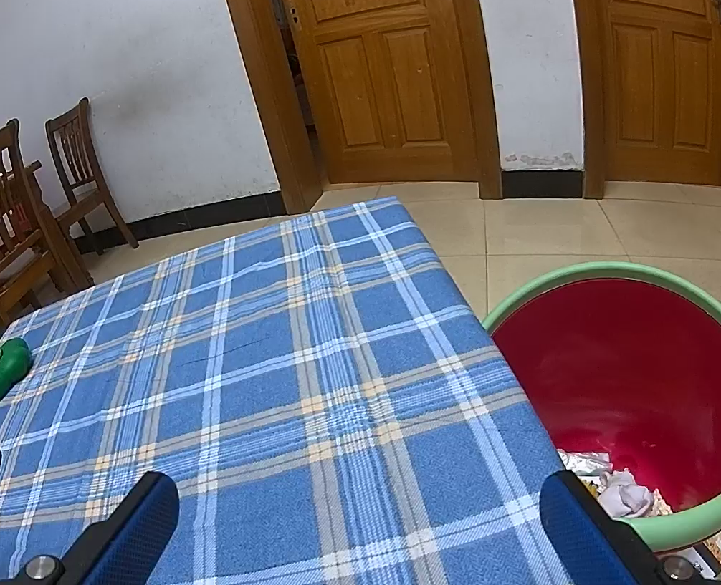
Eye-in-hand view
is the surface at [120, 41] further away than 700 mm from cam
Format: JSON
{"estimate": true}
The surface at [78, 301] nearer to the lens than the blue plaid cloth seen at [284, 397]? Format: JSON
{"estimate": false}
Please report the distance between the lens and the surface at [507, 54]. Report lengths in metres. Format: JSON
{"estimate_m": 1.442}
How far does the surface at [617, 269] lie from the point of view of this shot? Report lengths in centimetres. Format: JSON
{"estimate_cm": 33.1}
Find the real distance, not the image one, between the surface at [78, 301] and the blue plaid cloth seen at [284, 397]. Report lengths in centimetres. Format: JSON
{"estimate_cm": 38.6}
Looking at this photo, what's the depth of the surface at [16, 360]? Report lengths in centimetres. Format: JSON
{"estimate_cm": 35.9}
